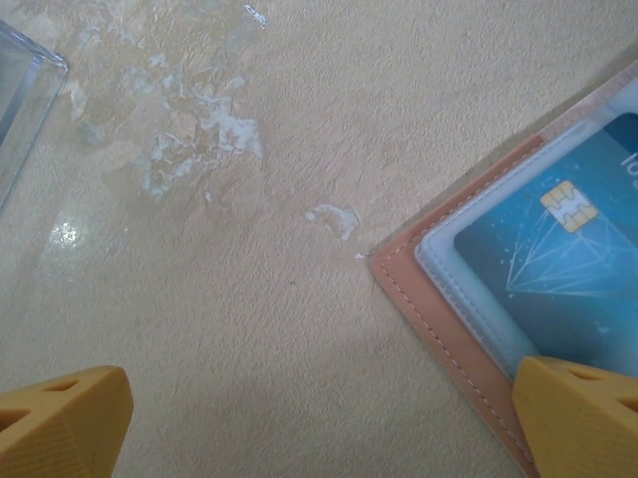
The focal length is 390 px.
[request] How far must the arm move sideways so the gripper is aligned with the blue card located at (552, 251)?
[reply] Close to 5.7 centimeters to the right.
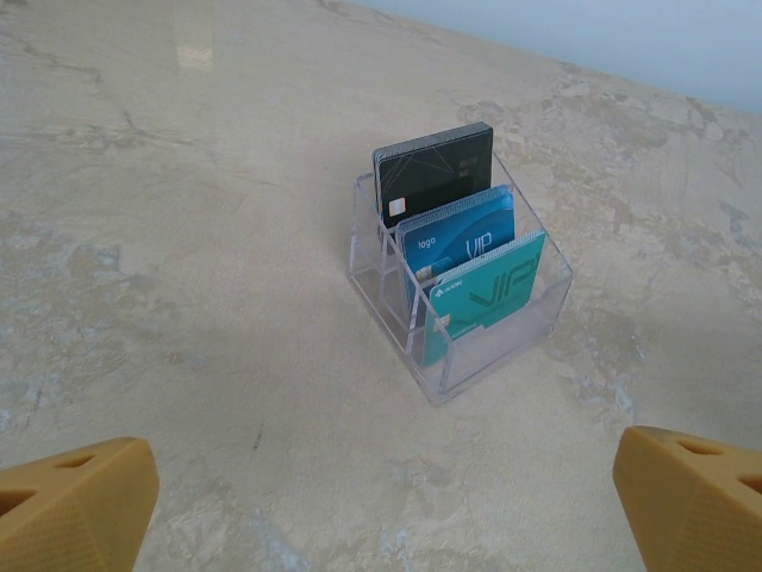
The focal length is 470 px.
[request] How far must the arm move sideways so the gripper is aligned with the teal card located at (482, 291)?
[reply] Close to 5.8 centimeters to the right.
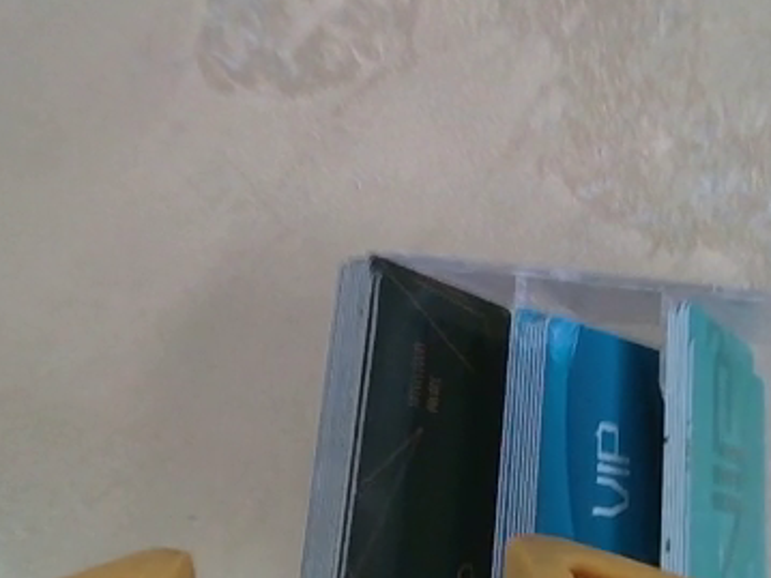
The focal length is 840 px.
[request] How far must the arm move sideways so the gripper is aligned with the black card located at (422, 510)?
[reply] Close to 1.8 centimeters to the right.
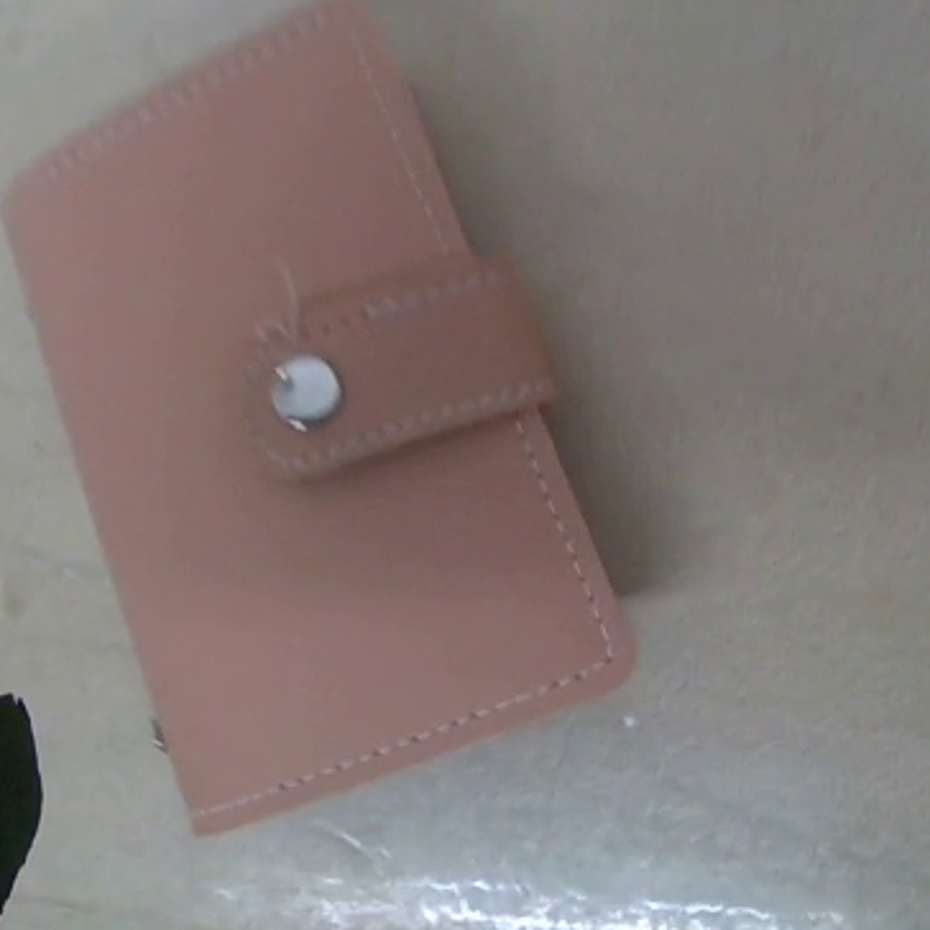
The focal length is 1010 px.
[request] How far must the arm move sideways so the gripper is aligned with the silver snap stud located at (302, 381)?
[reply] Close to 2.9 centimeters to the left.
